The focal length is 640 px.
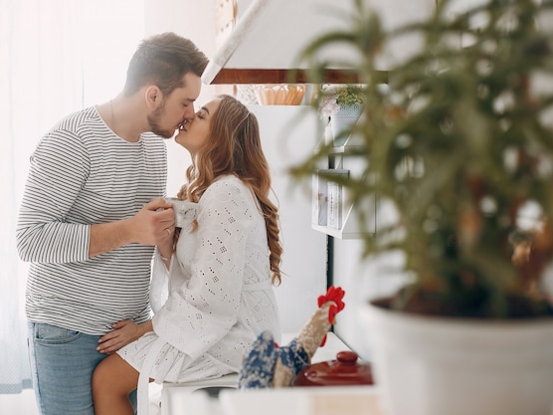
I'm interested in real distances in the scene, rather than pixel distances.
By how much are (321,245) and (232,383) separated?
1.10 m

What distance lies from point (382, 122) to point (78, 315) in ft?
5.15

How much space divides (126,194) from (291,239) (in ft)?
3.08

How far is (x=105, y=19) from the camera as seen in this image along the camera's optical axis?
3.21 metres

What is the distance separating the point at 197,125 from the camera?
1981 millimetres

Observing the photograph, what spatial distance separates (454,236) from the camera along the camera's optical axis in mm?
422

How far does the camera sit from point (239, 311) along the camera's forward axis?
181 centimetres

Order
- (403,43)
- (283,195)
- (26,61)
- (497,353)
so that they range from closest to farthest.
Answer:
1. (497,353)
2. (403,43)
3. (283,195)
4. (26,61)

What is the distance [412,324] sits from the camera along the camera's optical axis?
400mm

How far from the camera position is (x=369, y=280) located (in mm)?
2078

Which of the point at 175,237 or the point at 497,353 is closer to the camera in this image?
the point at 497,353

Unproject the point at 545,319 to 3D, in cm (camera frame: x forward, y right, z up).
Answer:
(39, 16, -7)

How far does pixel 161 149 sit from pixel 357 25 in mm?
1651

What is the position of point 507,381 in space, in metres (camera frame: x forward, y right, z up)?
(0.39, 0.14, -0.11)

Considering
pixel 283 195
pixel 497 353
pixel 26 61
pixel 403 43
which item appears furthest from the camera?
pixel 26 61

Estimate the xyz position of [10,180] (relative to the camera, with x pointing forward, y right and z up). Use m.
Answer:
(3.06, -1.27, 0.13)

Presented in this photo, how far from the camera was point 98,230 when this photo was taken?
1751 mm

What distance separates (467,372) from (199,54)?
67.9 inches

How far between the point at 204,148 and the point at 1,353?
1804 millimetres

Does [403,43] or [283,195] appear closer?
[403,43]

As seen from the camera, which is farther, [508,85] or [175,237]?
[175,237]

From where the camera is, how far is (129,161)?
6.20 ft

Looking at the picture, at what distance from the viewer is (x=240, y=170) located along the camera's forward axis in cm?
195
